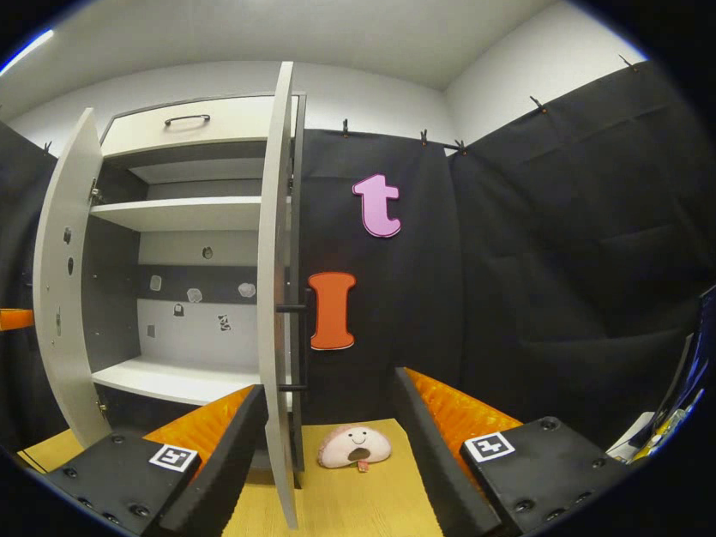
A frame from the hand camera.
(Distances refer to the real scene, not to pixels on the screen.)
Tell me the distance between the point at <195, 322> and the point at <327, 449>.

57.3 centimeters

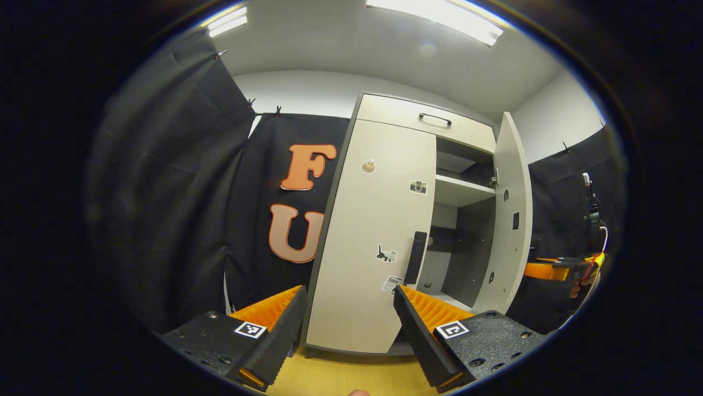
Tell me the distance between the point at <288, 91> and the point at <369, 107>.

182.7 centimeters

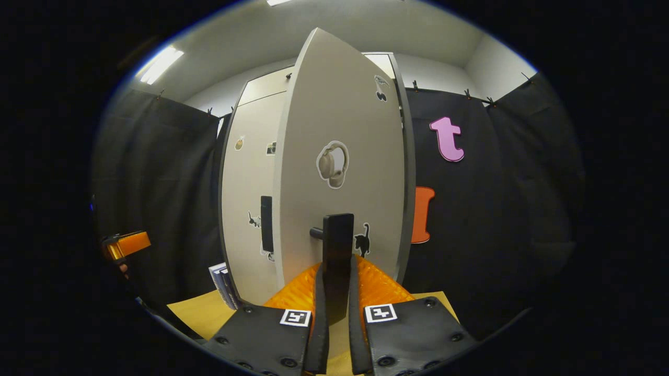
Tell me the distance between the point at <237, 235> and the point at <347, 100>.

48.8 centimeters

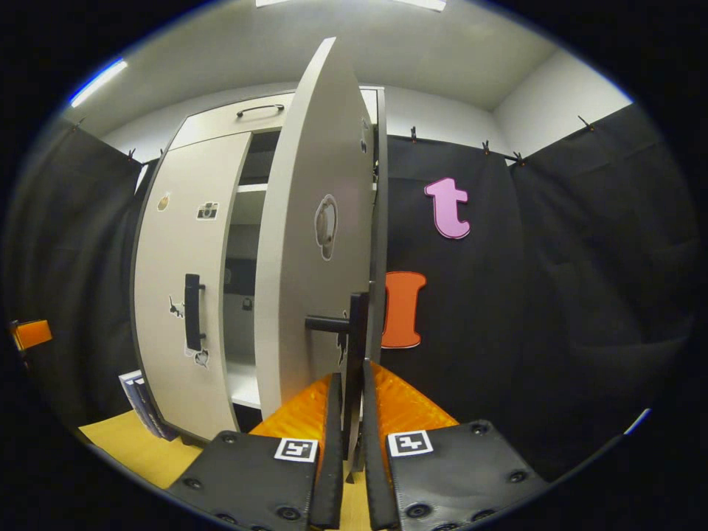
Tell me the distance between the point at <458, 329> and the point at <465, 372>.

21.0 centimeters

